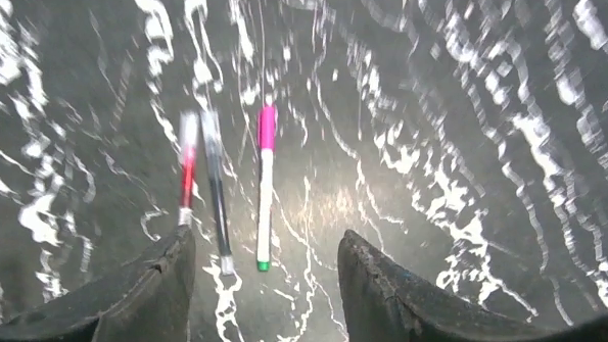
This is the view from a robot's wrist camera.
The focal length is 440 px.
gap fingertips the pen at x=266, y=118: 9.8 inches.
